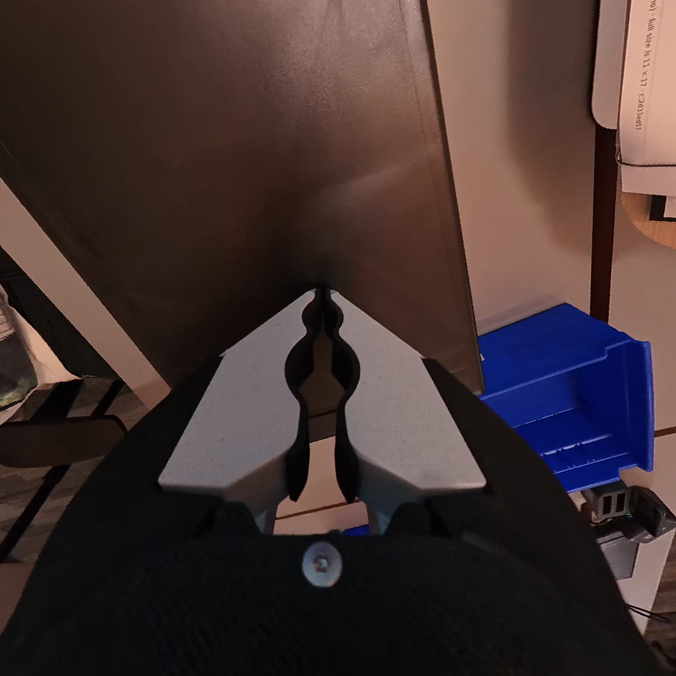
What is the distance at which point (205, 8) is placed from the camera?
97 millimetres

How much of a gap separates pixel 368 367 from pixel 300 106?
91 mm

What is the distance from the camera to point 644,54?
0.636 ft

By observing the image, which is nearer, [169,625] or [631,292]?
[169,625]

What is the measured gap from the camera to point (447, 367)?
0.600ft

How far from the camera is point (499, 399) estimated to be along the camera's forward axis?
49.7 centimetres

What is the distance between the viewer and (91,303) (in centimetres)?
38.1

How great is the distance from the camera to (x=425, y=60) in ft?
0.359

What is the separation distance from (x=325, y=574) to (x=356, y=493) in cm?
2.4

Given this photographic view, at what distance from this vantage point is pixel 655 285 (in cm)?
41.0

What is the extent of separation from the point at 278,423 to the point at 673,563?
140.77 inches

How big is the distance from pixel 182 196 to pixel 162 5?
54mm

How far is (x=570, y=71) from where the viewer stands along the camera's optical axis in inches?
11.35

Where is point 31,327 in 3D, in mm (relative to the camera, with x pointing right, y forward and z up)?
(-413, 443, 15)

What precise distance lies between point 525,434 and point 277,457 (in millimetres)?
538

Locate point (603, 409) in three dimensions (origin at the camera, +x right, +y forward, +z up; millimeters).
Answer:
(332, 460, -89)

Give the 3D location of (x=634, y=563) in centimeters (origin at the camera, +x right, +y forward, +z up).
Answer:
(63.9, 81.0, -48.7)

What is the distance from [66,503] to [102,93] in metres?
2.458

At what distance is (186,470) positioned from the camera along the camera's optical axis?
6.6cm

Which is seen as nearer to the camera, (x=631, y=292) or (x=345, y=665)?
(x=345, y=665)
